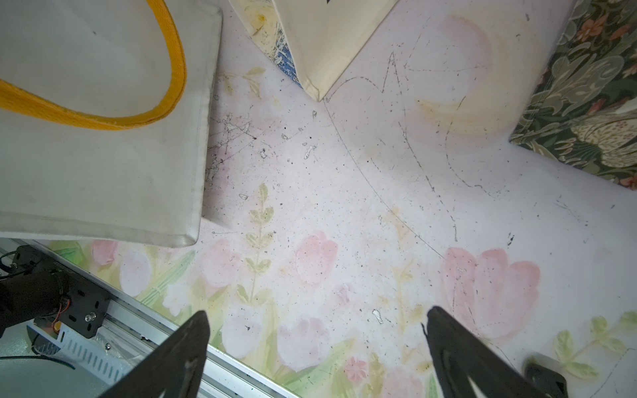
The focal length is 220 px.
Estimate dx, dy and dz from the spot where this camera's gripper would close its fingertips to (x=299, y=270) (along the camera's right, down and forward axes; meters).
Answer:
(-0.022, 0.043, 0.203)

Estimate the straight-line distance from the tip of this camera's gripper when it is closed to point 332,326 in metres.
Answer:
0.22

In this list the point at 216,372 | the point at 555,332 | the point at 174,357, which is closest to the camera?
the point at 174,357

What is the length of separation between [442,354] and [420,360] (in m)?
0.24

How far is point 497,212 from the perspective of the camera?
0.26 meters

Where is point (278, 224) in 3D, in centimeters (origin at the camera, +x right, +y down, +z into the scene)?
(-5.0, 3.8, 30.5)

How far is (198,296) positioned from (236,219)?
0.12m

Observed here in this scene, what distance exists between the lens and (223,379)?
1.028ft

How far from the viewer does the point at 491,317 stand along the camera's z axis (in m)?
0.26

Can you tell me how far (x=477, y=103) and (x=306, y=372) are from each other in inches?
15.08

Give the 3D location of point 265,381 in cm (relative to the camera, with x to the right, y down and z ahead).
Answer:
(-6.7, 23.6, 30.2)

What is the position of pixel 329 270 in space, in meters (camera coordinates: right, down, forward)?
(0.019, 0.092, 0.291)

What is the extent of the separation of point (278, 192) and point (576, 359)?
380 millimetres

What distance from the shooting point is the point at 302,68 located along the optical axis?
10.32 inches

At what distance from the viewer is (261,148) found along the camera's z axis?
314 millimetres

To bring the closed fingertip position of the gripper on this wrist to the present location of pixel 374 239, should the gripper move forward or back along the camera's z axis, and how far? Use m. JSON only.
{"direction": "forward", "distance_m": 0.188}

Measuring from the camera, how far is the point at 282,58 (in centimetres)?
29.5

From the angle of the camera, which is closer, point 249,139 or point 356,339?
point 356,339

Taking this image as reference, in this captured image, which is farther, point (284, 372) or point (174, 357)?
point (284, 372)

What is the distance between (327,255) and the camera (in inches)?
11.50

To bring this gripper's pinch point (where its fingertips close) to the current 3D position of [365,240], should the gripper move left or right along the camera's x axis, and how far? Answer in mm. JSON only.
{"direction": "right", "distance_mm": 63}

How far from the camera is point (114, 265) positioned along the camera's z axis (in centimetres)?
35.4

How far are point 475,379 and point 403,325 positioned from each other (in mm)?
236

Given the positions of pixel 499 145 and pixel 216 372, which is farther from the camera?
pixel 216 372

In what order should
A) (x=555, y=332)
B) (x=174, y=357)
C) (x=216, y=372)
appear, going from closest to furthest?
1. (x=174, y=357)
2. (x=555, y=332)
3. (x=216, y=372)

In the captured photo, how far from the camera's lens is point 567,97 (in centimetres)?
22.2
